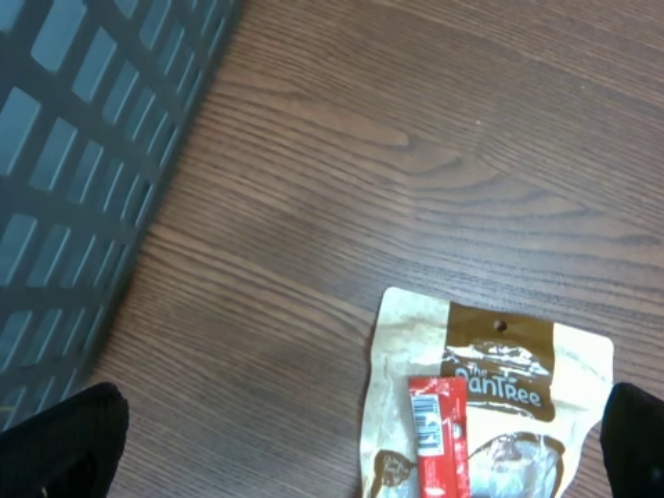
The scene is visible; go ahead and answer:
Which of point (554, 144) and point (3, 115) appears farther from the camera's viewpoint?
point (554, 144)

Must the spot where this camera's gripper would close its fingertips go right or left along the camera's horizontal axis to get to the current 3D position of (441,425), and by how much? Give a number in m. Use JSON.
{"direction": "right", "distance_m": 0.058}

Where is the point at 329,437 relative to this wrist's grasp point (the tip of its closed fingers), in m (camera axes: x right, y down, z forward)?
(-0.006, 0.086, 0.190)

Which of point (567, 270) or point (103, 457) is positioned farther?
point (567, 270)

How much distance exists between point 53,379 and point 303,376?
0.449ft

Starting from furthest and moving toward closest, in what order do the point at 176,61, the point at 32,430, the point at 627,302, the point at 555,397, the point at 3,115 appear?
the point at 627,302
the point at 555,397
the point at 176,61
the point at 3,115
the point at 32,430

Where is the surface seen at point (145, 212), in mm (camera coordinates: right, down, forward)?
(-114, -23, 283)

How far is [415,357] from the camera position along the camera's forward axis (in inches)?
10.78

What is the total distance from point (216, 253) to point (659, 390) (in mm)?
307

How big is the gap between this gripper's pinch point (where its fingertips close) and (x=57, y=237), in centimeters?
16.0

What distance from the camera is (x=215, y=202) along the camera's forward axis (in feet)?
1.003

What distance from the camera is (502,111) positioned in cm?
30.9

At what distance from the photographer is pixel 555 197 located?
0.300 metres

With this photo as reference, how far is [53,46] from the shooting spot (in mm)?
153

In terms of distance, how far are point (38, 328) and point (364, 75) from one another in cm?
24.5

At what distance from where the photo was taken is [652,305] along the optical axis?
290mm

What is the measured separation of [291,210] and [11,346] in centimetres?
16.7

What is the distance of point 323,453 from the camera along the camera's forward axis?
0.933 ft

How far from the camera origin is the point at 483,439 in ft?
0.841

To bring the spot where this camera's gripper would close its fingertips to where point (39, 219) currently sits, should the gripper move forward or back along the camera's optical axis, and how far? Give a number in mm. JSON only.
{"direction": "forward", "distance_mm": 83}

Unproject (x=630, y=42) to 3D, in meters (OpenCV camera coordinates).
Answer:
(0.218, -0.152, 0.314)

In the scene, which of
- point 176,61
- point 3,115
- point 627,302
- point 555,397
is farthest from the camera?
point 627,302

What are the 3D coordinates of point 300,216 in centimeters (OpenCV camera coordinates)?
(-2.0, -2.2, 30.3)

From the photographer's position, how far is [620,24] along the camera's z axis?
316 millimetres

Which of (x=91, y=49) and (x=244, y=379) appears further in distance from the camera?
(x=244, y=379)

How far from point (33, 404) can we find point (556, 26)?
40.1 cm

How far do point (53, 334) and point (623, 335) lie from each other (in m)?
0.335
